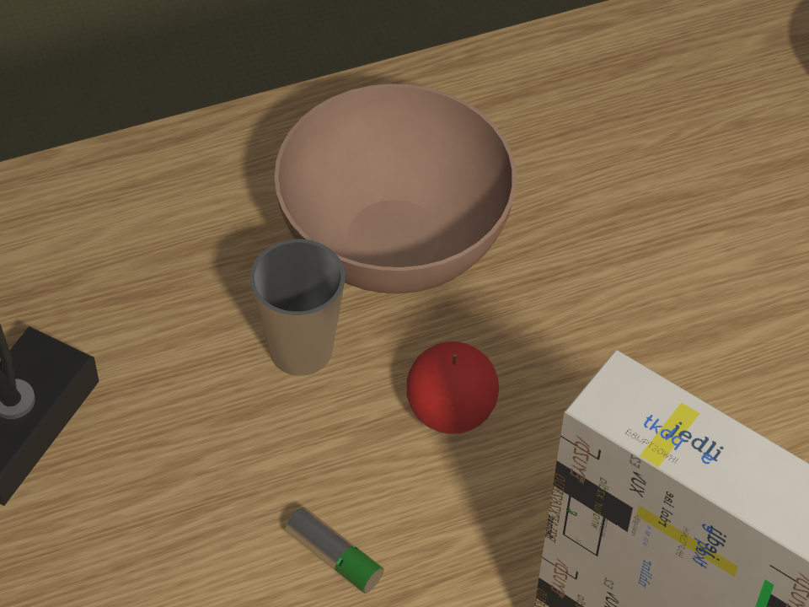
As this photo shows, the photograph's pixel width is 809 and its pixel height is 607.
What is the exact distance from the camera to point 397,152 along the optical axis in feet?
4.860

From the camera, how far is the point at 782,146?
1523 mm

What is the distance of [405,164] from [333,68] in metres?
1.288

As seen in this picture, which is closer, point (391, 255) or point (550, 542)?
point (550, 542)

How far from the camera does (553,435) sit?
1.364 meters

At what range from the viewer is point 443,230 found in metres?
1.463

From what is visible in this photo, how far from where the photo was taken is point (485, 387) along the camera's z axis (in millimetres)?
1327

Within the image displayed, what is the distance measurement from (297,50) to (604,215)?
1.355 metres

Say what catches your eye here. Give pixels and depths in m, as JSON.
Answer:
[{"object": "cup", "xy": [298, 289], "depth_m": 1.384}]

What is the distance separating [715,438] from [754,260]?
44.6 centimetres

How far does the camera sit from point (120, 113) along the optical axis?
2692 millimetres

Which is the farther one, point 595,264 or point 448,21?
point 448,21

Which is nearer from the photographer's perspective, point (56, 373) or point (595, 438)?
point (595, 438)

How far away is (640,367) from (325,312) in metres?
0.320

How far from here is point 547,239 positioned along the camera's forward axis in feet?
4.808

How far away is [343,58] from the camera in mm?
2759

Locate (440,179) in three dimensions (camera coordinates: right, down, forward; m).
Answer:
(0.027, -0.094, 1.477)

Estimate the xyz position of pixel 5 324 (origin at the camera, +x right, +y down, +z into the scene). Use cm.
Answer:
(-28.9, 1.5, 141.2)
